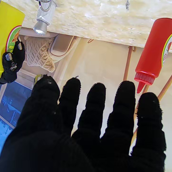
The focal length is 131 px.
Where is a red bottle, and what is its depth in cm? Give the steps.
Pixel: (154, 52)
Opposite edges: (138, 93), (168, 18)
Size in the image = sqrt((168 - 138)^2 + (93 - 18)^2) = 81 px
Physical size ≈ 15.8 cm
Distance = focal length * physical size / size in the image = 131 * 15.8 / 81 = 25.6 cm
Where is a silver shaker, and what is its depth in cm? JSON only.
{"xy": [43, 18], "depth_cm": 33.9}
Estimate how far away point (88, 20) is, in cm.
38.2
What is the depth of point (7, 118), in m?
0.663
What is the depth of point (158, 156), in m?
0.094
